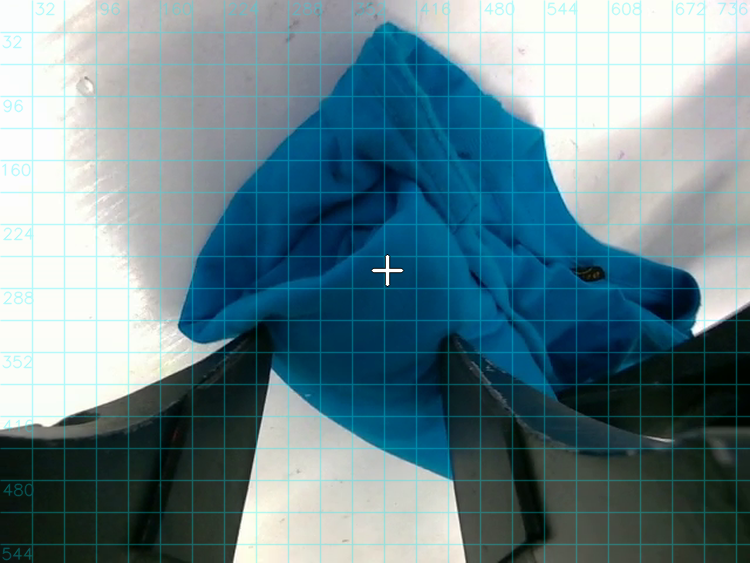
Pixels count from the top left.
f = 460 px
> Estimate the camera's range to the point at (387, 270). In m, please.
Around 0.132 meters.
